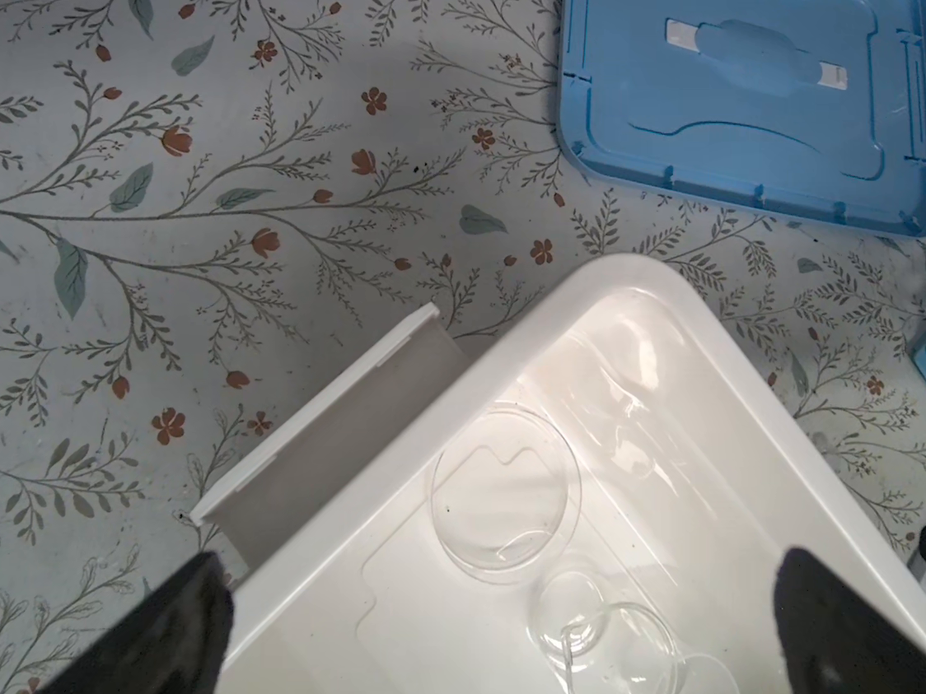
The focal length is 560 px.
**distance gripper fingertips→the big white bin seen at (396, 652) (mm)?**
267 mm

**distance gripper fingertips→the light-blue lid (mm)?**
430 mm

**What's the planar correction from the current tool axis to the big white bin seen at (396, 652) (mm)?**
left: 55 mm and down: 230 mm

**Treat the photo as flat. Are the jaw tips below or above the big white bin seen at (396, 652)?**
above

